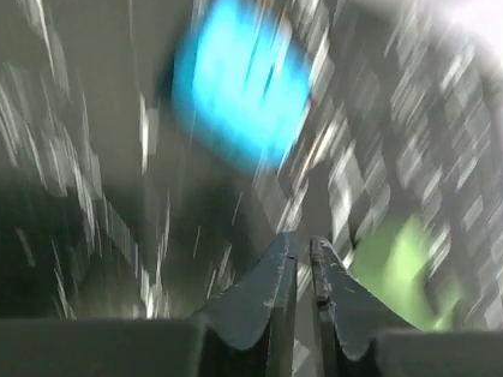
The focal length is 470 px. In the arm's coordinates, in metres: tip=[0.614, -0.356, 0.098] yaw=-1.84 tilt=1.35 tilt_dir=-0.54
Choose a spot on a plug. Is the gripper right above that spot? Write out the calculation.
Plug: pixel (239, 91)
Where the gripper would land: (177, 274)
Gap right in the image: about 0.009 m
Gap up in the image: about 0.082 m
Image right, in the arm's axes = (cos(yaw), sin(yaw)) = (cos(-1.84), sin(-1.84)) = (-0.266, -0.964)
Image up, in the arm's axes = (-sin(yaw), cos(yaw)) = (0.964, -0.266)
Move = gap right * image right + gap up * image up = 0.009 * (-0.266, -0.964) + 0.082 * (0.964, -0.266) = (0.077, -0.030) m
Target = tip + move = (0.614, -0.356) + (0.077, -0.030) = (0.691, -0.386) m
Length of the move = sqrt(0.077^2 + (-0.030)^2) = 0.083 m
Lined up (within 0.02 m)? 0.083 >= 0.02, so no
